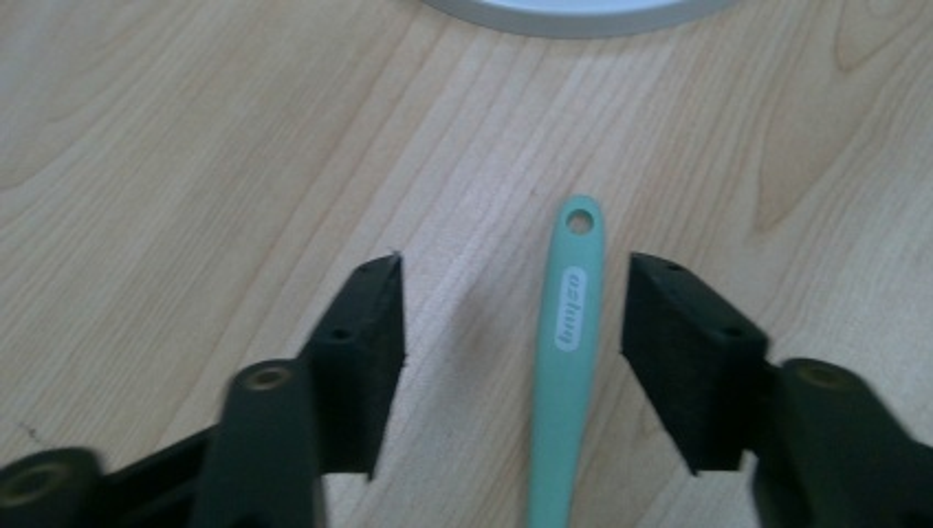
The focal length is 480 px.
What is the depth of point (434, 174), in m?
0.16
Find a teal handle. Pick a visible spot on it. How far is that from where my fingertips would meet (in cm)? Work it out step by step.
Where the fingertips would meet: pixel (507, 295), depth ≈ 11.4 cm
Teal handle: pixel (571, 300), depth ≈ 14.1 cm
Ahead = object depth − fingertip depth = 14.1 − 11.4 = 2.7 cm
Right of the fingertips ≈ 2.1 cm
Down from the fingertips ≈ 0.3 cm
Straight-line distance = √(ahead² + right² + down²) = √(2.7² + 2.1² + 0.3²) = 3.4 cm
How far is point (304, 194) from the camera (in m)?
0.16
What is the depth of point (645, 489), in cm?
14.1
